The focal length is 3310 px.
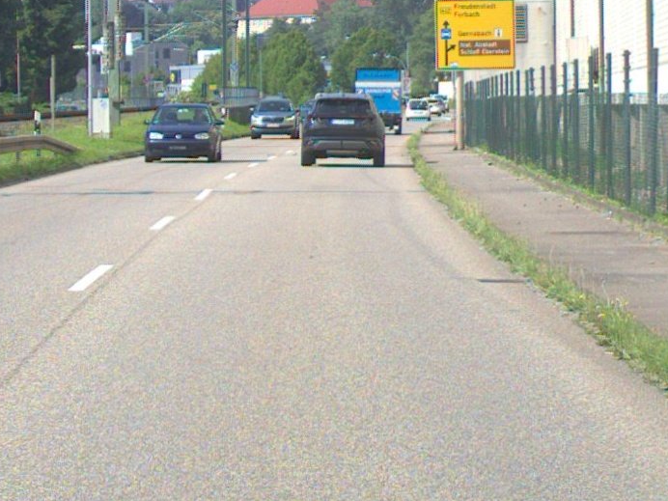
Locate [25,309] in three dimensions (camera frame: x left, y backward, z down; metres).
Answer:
(2.25, -24.15, 0.43)

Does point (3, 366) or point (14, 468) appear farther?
point (3, 366)

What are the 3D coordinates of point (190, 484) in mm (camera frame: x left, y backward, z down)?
(580, -13369, 936)

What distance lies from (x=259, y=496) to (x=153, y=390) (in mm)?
4618

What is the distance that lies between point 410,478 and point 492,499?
756 millimetres

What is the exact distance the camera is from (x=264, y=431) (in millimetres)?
15545

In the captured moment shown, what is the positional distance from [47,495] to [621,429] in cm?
382

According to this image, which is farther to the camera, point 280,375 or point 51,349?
point 51,349

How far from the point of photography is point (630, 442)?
1529cm

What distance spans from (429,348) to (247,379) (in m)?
2.39

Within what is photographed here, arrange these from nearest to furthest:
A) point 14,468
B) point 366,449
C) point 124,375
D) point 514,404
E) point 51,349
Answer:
point 14,468
point 366,449
point 514,404
point 124,375
point 51,349

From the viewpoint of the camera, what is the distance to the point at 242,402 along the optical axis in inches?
671

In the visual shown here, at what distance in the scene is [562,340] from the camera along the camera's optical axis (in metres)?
21.6

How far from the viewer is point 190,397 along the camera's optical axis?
17.3 meters

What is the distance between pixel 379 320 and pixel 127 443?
879cm

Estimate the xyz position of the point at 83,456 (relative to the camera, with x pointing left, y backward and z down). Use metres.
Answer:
(1.09, -14.38, 0.89)

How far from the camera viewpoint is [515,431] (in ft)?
51.7

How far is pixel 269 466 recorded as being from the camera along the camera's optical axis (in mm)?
14068

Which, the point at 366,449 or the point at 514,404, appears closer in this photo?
the point at 366,449

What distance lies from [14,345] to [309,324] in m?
2.85

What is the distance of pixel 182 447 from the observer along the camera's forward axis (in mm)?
14797

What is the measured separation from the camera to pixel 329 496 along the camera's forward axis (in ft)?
43.2

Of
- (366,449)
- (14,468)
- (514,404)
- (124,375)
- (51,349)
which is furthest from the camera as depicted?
(51,349)
